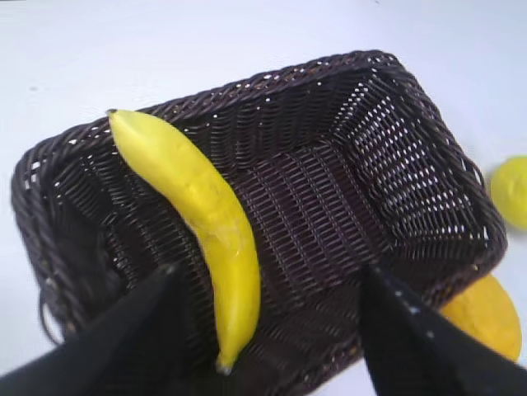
How far is the fingertip position from the black basket @ x=428, y=176?
Right now, the black basket @ x=428, y=176 is 22.0 centimeters from the gripper tips.

